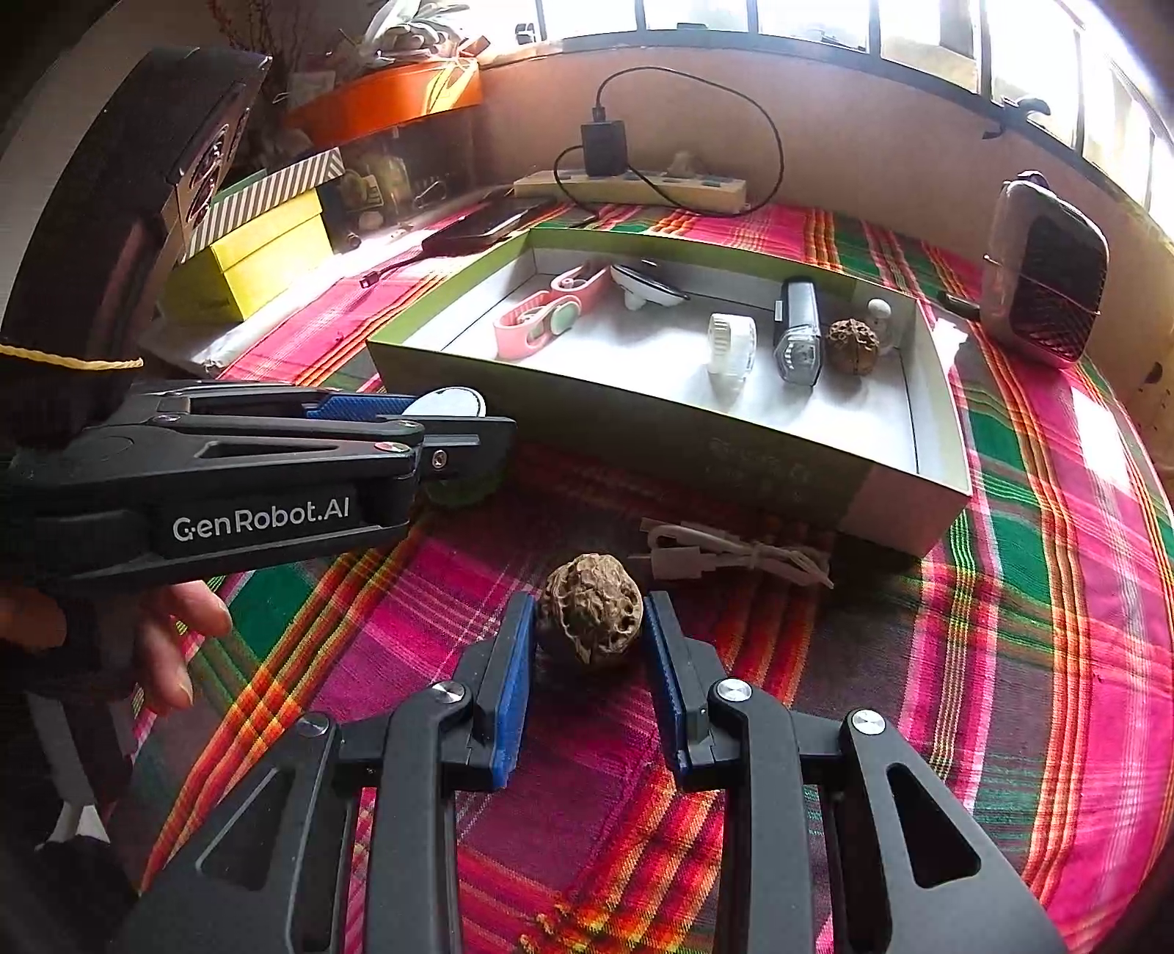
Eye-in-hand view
The walnut at (588, 604) measures 26 millimeters across.
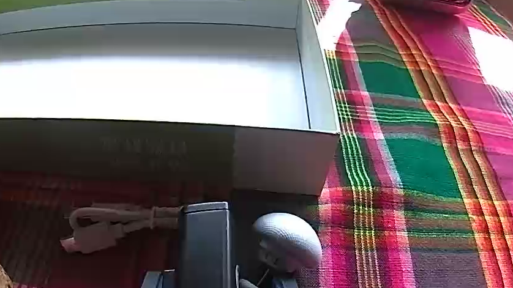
The grey mushroom-shaped knob at (291, 247) measures 18 millimeters across.
